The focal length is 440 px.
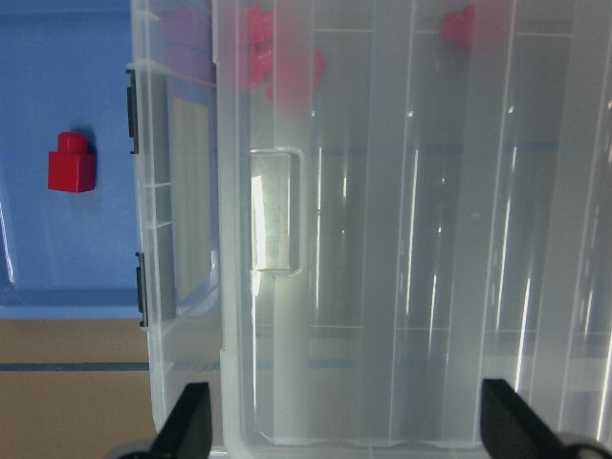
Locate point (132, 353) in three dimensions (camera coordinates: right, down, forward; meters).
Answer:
(-0.197, 0.136, 0.495)

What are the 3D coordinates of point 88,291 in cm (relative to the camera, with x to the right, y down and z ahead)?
(-23.8, 6.5, 48.0)

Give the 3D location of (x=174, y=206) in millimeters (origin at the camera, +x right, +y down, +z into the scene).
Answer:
(-94, -18, 310)

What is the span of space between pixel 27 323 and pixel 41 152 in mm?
191

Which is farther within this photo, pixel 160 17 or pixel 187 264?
pixel 187 264

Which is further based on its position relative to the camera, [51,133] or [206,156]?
[51,133]

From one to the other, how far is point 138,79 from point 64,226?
262mm

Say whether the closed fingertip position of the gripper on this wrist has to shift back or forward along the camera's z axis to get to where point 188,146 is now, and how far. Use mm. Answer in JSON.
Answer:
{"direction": "forward", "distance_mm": 175}

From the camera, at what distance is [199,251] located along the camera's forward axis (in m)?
0.365

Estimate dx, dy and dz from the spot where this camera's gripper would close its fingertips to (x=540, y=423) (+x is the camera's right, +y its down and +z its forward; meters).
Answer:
(0.047, -0.008, -0.047)

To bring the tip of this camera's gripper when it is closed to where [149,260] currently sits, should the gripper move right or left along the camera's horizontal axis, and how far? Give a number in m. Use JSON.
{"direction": "left", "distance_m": 0.118}

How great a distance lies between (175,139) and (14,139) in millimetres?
255

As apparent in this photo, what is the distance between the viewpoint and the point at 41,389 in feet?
1.663

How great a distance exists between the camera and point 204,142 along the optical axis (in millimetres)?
368

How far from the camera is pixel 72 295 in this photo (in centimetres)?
47.5

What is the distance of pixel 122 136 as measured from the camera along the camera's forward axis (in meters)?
0.452

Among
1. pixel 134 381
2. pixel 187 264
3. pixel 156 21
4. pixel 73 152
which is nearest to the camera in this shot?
pixel 156 21

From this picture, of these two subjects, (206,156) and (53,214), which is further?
(53,214)

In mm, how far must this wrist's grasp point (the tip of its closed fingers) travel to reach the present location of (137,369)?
408

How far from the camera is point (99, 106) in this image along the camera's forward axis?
447mm

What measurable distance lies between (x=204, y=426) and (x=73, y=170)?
37.0cm

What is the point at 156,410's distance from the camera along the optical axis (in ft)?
1.027

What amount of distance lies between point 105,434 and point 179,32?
0.453 m

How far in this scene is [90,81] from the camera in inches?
17.42

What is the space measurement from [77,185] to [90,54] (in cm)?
13.1

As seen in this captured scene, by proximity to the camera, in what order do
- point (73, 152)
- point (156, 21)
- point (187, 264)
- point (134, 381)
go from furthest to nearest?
1. point (134, 381)
2. point (73, 152)
3. point (187, 264)
4. point (156, 21)

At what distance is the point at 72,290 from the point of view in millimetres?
481
